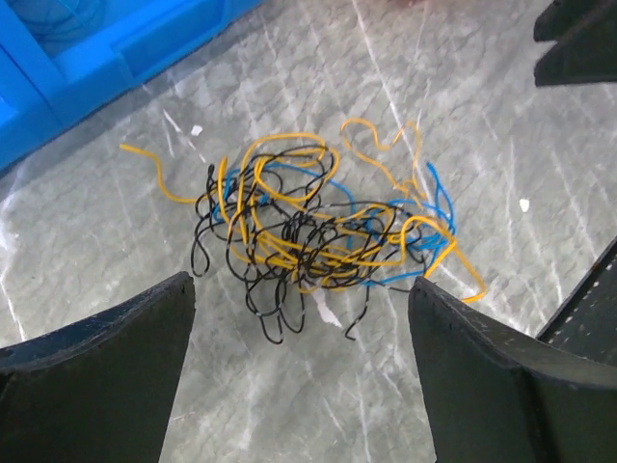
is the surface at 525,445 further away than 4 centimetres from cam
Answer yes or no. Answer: Yes.
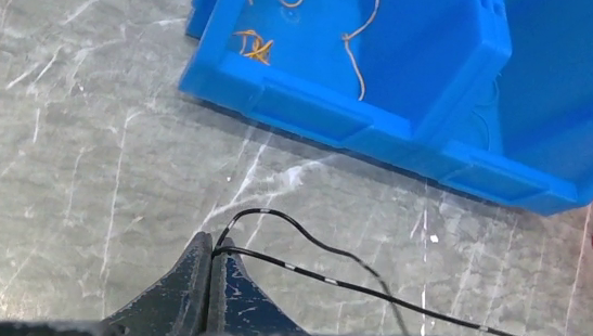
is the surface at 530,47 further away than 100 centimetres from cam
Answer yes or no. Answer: No.
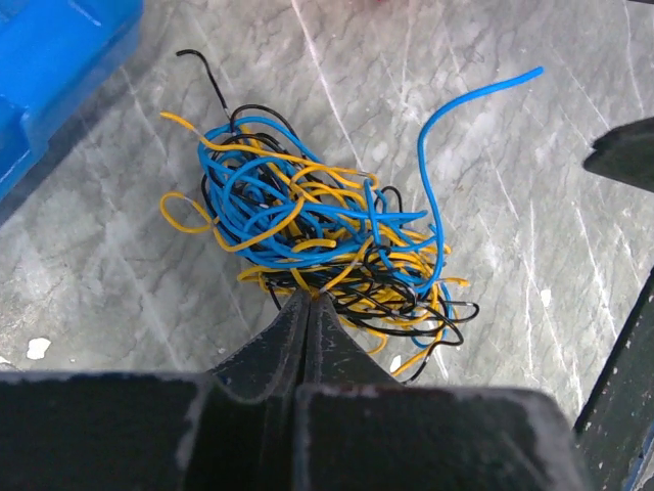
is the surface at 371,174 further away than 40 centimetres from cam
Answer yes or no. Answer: No.
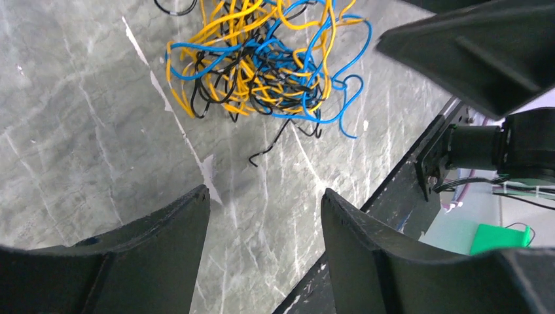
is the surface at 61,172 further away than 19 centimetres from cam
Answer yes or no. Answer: No.
